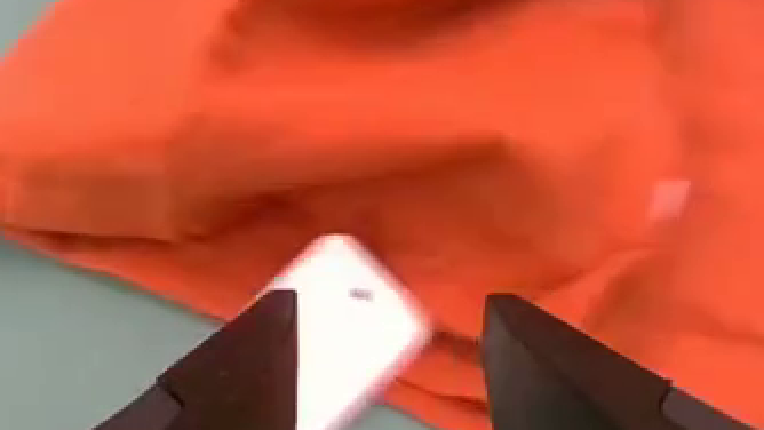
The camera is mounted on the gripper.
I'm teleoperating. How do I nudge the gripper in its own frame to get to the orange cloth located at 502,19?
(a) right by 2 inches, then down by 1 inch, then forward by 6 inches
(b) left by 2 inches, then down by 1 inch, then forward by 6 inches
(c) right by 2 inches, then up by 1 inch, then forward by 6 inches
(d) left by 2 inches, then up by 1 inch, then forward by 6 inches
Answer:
(c)
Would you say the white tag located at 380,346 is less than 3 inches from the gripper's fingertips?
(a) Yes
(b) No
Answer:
(b)
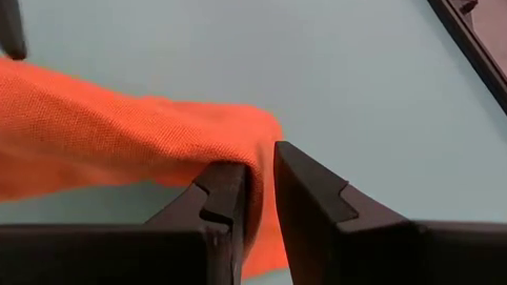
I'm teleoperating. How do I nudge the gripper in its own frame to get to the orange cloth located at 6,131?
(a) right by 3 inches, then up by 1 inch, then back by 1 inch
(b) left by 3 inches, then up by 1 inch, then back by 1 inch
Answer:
(b)
